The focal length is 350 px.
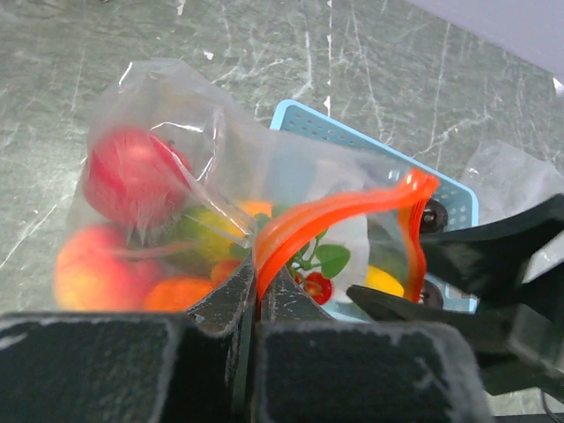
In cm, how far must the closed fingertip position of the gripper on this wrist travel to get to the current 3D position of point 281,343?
11.1

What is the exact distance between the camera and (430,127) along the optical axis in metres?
0.581

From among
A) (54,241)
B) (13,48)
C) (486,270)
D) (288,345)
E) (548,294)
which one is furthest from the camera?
(13,48)

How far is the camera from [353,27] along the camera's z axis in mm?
570

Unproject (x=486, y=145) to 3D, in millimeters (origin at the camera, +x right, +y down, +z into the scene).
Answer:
(379, -125, 630)

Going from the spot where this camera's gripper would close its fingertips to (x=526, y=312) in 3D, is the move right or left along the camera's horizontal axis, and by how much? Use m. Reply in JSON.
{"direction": "right", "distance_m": 0.103}

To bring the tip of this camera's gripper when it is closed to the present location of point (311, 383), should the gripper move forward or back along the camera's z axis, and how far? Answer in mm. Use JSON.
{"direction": "back", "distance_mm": 117}

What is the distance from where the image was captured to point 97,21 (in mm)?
399

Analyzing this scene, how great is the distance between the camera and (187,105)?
0.415 meters

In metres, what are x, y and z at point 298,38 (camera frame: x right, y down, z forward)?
(0.026, -0.263, 0.515)

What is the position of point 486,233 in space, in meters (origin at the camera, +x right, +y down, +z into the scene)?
(0.125, 0.012, 0.208)

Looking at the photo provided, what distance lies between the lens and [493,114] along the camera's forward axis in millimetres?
664

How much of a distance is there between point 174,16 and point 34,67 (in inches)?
7.05

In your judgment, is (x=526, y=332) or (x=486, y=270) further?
(x=486, y=270)

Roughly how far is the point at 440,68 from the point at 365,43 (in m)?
0.169

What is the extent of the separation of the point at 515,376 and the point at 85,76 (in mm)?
454

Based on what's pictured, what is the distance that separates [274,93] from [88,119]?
0.232 m

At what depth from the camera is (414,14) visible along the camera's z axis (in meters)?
0.648

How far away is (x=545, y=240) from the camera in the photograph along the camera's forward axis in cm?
18.5

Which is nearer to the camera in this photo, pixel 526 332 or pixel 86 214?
pixel 526 332

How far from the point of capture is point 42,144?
0.344 metres

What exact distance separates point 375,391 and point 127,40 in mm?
478

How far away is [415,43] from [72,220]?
0.623m

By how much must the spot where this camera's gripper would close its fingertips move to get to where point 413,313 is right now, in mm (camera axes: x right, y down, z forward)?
(74, 37, 45)

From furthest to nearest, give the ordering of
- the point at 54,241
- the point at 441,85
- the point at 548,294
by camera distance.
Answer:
the point at 441,85 > the point at 54,241 > the point at 548,294

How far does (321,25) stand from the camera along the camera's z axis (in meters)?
0.542

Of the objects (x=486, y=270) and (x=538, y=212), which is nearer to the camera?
(x=538, y=212)
